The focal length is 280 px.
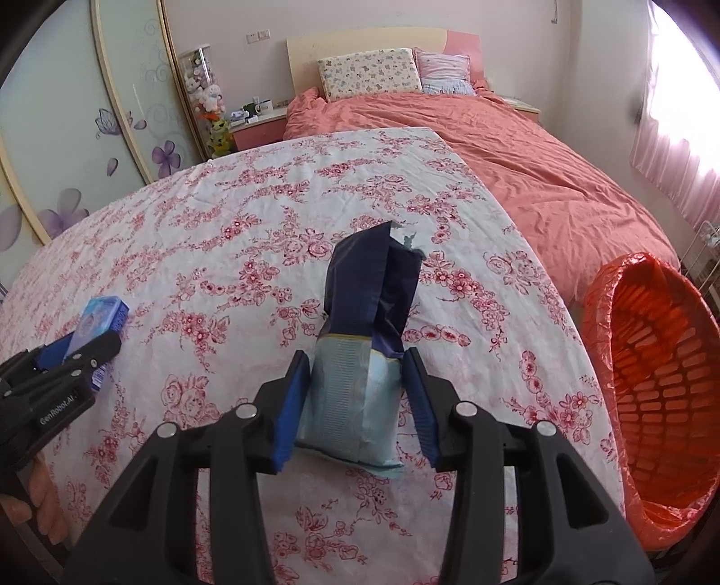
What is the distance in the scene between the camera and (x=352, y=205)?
214 millimetres

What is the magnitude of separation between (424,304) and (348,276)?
5.6 cm

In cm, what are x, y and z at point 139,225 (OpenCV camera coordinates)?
(-26.9, -8.5, 25.5)

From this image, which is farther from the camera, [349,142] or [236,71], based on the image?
[236,71]

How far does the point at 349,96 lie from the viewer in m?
1.484

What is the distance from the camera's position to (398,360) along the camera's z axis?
0.106m

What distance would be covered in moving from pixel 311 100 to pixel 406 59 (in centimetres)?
76.1

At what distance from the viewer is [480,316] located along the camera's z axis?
14.1 cm

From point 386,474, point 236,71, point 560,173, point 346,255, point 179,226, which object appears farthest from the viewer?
point 236,71

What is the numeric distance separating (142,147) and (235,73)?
93.9 cm

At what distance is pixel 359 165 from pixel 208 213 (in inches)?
6.25

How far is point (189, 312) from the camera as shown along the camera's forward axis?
15.9 cm

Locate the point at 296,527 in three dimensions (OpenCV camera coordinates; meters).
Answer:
(-0.026, 0.097, 0.083)

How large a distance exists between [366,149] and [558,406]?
0.304 meters

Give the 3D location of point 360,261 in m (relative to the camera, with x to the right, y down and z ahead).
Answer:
(0.001, -0.013, 0.113)

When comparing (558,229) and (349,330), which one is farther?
(558,229)

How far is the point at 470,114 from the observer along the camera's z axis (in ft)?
3.945

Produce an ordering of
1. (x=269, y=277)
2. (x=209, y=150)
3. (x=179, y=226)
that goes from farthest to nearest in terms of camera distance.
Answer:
(x=209, y=150), (x=179, y=226), (x=269, y=277)

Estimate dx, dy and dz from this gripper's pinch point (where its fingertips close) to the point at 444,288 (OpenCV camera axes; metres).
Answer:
(0.049, -0.040, 0.025)

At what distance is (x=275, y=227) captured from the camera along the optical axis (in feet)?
0.676

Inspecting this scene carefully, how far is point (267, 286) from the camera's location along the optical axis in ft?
0.548

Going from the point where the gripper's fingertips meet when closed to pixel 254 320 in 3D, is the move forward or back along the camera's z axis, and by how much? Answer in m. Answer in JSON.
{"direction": "forward", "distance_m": 0.023}

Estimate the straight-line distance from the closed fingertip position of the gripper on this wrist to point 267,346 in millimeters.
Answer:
51

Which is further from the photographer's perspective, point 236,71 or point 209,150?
point 209,150

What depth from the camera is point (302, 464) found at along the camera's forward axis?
102 mm

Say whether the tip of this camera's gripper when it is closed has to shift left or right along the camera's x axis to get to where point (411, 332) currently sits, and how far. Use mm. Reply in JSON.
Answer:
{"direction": "right", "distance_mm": 26}

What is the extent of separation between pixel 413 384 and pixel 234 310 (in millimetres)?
117
